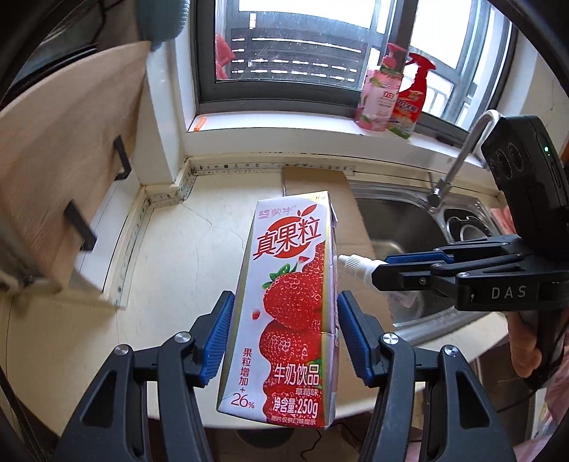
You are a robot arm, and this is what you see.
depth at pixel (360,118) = 0.503 m
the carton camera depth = 0.101 m
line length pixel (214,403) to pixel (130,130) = 0.463 m
